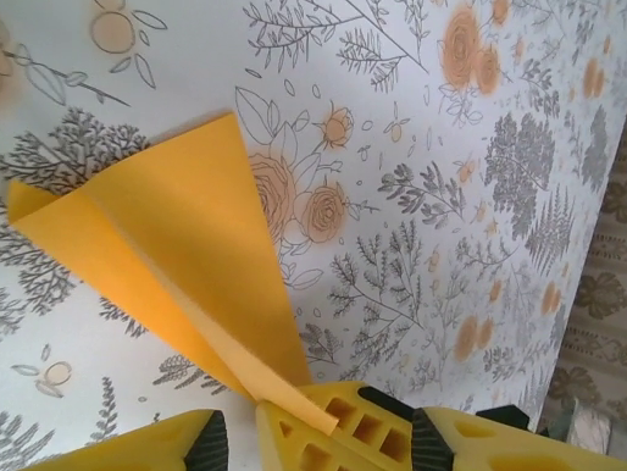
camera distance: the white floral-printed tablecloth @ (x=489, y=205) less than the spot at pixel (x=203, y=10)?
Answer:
no
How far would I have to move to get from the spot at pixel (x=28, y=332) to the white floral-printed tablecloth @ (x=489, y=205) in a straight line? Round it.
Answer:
I get 13 inches.
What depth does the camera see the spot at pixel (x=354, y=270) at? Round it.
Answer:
I'd estimate 10 inches.
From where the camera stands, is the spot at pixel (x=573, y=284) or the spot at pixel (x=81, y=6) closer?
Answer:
The spot at pixel (x=81, y=6), by the look of it.
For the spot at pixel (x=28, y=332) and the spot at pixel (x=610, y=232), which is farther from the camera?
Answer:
The spot at pixel (x=610, y=232), I'd say.
